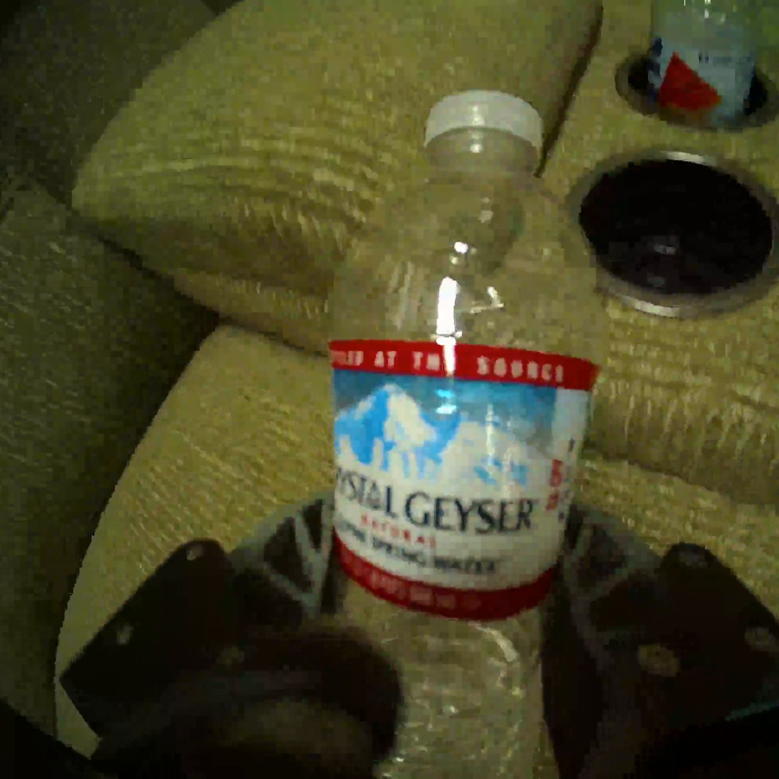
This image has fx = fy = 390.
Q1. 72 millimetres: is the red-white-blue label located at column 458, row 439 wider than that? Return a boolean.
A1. false

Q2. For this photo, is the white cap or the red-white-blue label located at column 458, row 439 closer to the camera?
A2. the red-white-blue label

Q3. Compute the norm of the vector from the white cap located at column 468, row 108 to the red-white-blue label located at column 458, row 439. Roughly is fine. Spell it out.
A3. eighty-two millimetres

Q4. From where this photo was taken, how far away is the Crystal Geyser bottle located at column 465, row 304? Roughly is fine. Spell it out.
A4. seventy-seven millimetres

